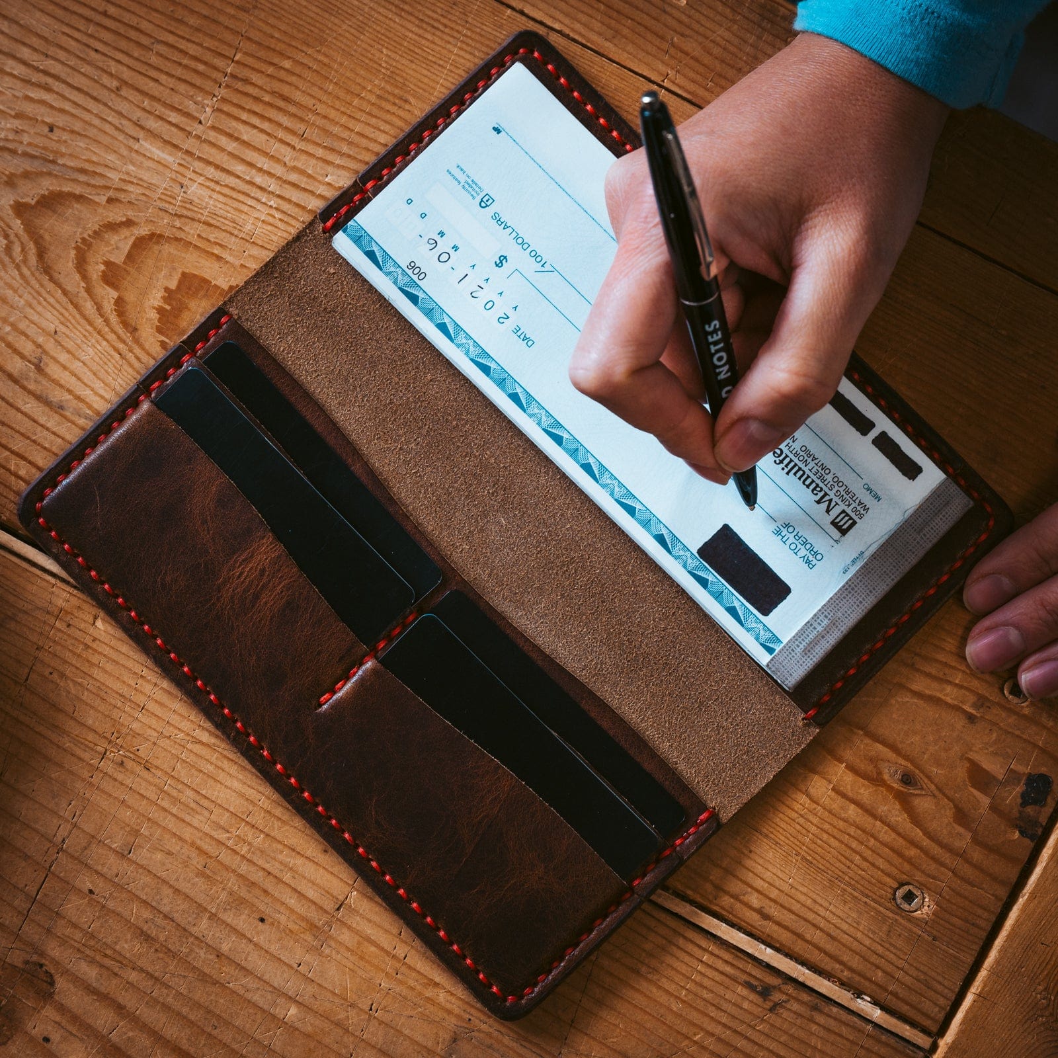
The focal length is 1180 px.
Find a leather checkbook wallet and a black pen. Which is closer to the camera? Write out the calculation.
Leather checkbook wallet: pixel (494, 543), depth ≈ 35.2 cm
Black pen: pixel (693, 264), depth ≈ 28.6 cm
Depths: 28.6 < 35.2
Closer to the camera: black pen
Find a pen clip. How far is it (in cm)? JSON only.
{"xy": [691, 204], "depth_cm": 27.5}
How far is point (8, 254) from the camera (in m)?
0.363
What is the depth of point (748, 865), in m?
0.360
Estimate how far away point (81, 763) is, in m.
0.360
